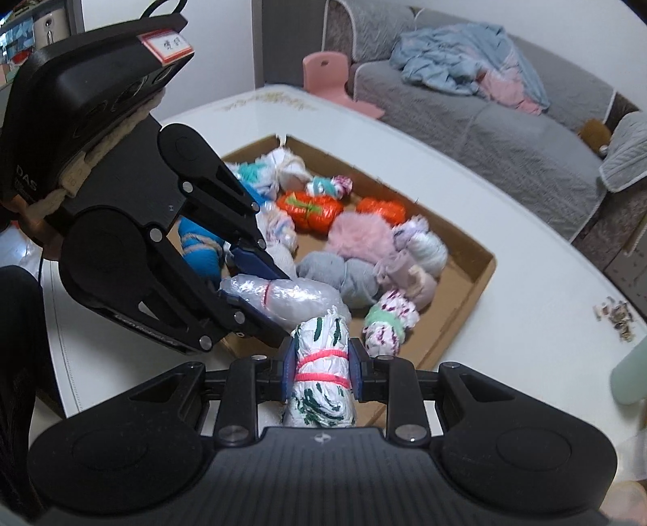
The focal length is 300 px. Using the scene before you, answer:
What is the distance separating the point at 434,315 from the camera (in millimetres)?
251

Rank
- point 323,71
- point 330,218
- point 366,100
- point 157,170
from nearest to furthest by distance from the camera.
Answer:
point 157,170 < point 330,218 < point 323,71 < point 366,100

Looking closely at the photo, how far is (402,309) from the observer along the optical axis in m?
0.222

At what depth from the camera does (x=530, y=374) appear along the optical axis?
218mm

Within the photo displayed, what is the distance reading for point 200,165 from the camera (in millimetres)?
154

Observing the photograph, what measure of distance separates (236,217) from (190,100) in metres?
1.413

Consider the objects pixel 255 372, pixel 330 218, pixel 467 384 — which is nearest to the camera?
pixel 467 384

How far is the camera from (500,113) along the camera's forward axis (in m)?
0.848

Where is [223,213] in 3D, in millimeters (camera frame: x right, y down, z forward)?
(-55, -36, 159)

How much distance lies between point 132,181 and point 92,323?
0.206 meters

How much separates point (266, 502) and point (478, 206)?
413 millimetres

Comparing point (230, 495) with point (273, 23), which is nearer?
point (230, 495)

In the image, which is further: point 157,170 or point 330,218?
point 330,218

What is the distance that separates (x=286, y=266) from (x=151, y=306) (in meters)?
0.127

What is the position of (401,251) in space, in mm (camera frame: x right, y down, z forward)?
(62, -21, 226)

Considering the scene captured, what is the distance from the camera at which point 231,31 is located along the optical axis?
40.32 inches

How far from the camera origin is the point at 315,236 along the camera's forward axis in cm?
30.3

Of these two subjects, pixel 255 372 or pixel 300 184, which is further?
pixel 300 184

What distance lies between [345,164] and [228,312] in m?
0.242

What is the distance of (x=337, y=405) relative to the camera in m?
0.116

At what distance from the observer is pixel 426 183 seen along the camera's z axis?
0.382 metres

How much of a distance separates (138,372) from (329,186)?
10.29 inches

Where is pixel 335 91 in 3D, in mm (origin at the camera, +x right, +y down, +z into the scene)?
(57, -805, 1110)
